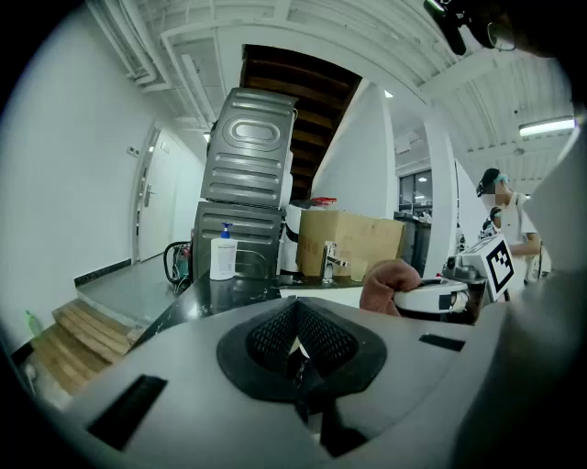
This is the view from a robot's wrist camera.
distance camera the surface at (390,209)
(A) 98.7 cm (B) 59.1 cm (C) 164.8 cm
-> (A)
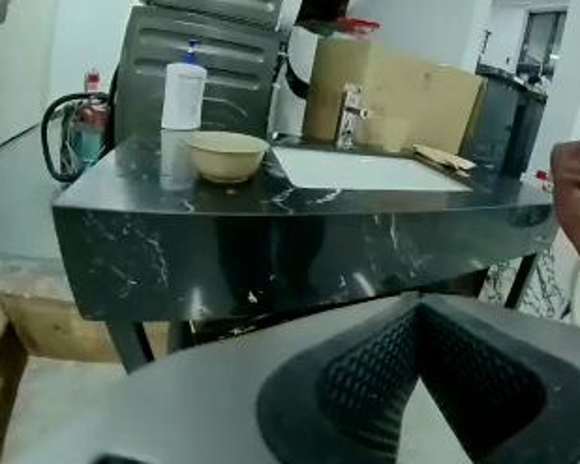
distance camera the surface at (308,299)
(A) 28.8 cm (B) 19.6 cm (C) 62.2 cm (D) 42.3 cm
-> (D)
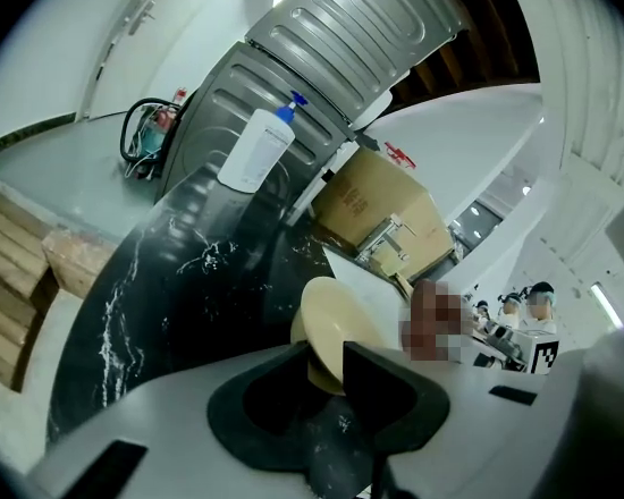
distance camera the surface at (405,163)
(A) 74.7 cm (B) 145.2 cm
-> (A)
